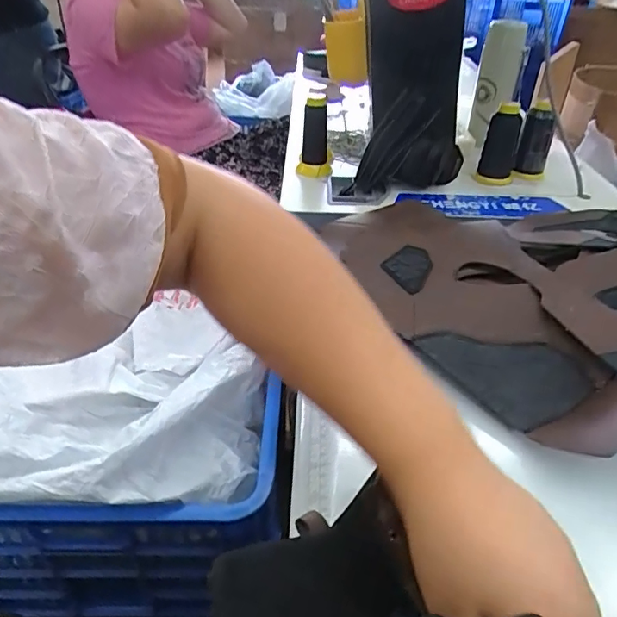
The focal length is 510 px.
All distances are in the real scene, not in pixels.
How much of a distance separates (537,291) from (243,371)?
35.4 centimetres

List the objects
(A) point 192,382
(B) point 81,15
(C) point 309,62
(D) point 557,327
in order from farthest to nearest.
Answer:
(C) point 309,62
(B) point 81,15
(A) point 192,382
(D) point 557,327

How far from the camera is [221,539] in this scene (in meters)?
0.567

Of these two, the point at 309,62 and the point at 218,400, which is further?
the point at 309,62

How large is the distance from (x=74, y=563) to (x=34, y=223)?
51.5cm

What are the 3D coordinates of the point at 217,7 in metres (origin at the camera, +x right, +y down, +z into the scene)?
(-0.209, -0.694, 1.180)

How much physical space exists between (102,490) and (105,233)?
356 millimetres

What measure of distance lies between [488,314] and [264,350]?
0.290m

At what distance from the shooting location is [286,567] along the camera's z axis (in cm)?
28.2

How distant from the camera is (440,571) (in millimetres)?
243

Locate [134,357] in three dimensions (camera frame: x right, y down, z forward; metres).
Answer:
(-0.252, 0.071, 0.745)

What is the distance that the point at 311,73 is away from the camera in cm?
131.2

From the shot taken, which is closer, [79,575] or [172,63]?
[79,575]

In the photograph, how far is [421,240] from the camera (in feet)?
1.989

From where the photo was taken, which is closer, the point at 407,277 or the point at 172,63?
the point at 407,277

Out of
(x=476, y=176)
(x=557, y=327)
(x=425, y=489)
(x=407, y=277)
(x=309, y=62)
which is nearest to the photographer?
(x=425, y=489)

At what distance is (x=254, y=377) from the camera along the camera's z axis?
0.671 metres

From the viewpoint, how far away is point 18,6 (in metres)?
1.251

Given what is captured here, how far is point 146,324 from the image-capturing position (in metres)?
0.802

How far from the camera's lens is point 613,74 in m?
2.182

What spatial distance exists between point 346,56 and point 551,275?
0.481 metres

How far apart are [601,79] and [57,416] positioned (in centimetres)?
256.9

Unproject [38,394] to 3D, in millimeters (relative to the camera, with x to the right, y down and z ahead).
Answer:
(-329, 104, 624)
